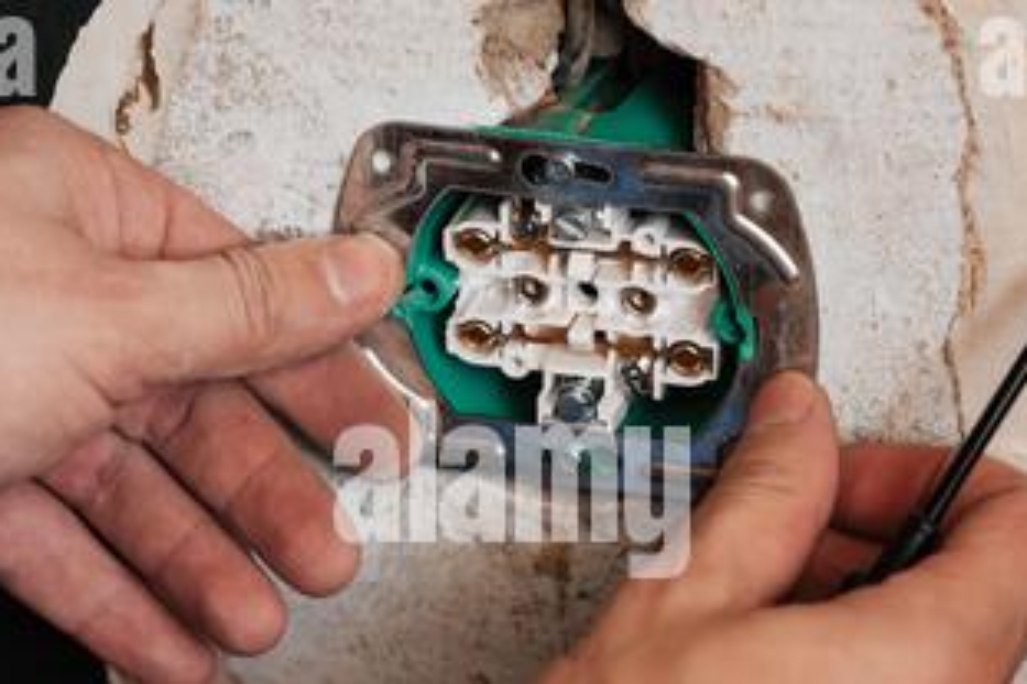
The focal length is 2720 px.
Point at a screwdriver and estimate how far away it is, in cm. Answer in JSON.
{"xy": [972, 447], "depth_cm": 38.4}
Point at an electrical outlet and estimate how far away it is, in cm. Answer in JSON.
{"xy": [586, 275], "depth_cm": 41.5}
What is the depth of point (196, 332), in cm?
39.9
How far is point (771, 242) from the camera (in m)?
0.41
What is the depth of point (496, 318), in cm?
42.1
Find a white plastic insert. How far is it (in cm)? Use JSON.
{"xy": [582, 305], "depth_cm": 41.7}
